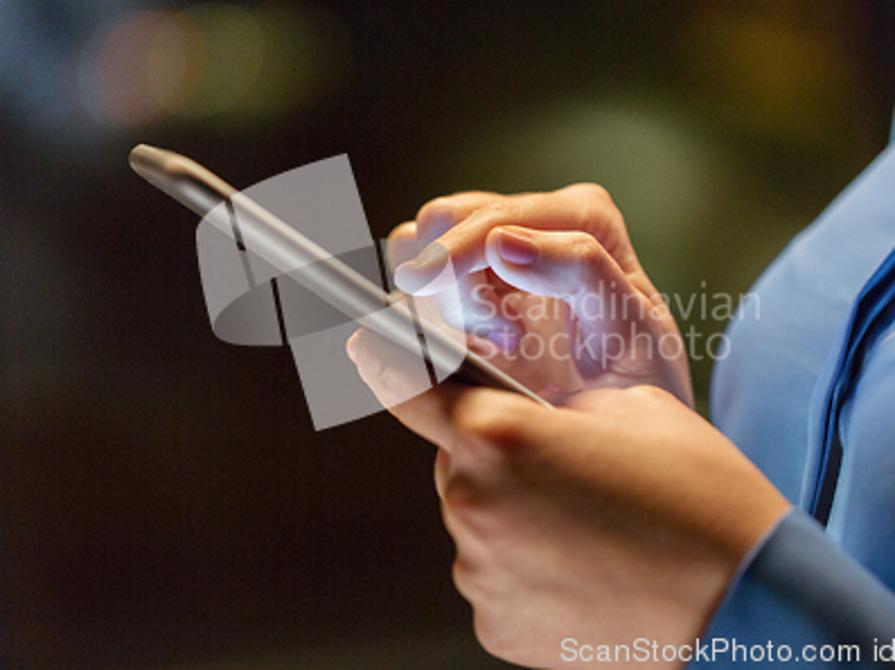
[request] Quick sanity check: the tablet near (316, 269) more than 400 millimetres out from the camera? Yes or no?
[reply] no
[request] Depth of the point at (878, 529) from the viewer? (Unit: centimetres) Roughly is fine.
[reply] Maybe 30 centimetres.
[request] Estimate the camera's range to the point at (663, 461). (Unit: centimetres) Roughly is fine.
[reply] The depth is 28 centimetres.
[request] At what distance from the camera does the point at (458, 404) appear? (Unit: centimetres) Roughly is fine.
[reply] The camera is 29 centimetres from the point at (458, 404).
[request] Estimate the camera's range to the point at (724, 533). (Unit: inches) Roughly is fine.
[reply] Roughly 11 inches.
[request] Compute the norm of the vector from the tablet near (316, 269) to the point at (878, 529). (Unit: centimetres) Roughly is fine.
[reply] About 24 centimetres.
